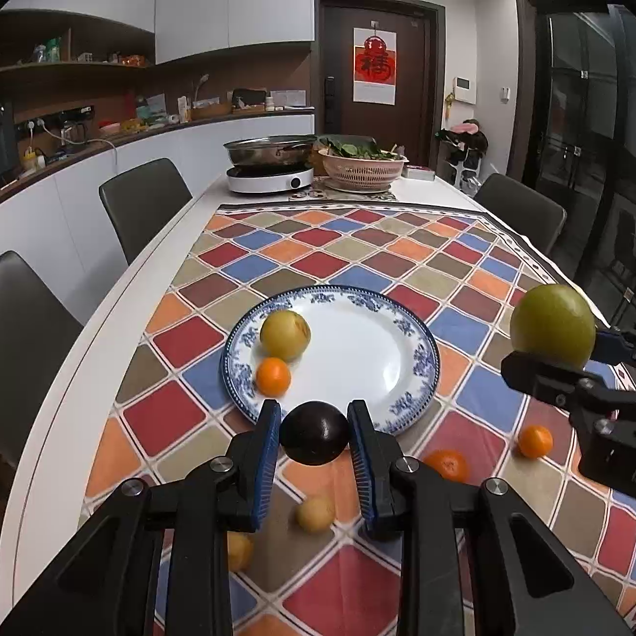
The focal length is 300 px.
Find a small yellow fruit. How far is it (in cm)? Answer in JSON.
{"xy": [285, 334], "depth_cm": 27.3}
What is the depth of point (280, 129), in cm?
155.5
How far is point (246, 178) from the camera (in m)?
0.689
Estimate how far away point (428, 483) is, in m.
0.064
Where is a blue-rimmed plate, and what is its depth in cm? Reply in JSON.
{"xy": [370, 350], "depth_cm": 30.9}
